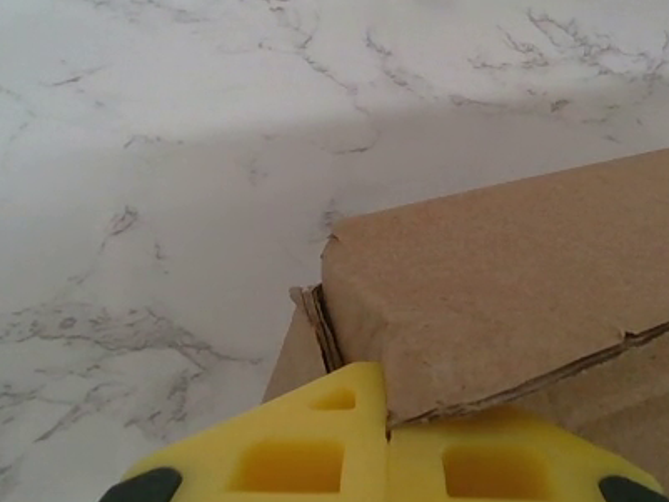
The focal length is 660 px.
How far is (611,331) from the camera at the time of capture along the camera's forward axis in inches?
3.50

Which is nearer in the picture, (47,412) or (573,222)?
(573,222)

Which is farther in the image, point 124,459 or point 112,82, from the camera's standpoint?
point 112,82

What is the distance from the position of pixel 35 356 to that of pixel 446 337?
20.3 cm

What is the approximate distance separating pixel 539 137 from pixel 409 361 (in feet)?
0.89

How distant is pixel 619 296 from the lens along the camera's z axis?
0.10 m

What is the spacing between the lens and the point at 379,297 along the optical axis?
0.10 meters

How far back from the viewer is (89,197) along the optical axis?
271 millimetres

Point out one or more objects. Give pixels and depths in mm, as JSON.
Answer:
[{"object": "paper box", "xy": [621, 254], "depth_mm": 106}]

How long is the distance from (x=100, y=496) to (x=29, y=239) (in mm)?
99

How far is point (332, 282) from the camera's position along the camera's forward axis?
0.11m

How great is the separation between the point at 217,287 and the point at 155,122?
3.15 inches

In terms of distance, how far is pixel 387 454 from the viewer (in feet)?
0.23

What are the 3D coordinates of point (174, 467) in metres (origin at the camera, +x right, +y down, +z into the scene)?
(-0.016, 0.022, 0.068)

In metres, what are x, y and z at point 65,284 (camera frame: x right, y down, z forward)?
(-0.102, 0.012, 0.258)

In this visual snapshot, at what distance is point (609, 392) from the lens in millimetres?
110

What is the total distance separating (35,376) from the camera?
24.4cm

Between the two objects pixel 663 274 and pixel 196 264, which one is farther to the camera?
pixel 196 264
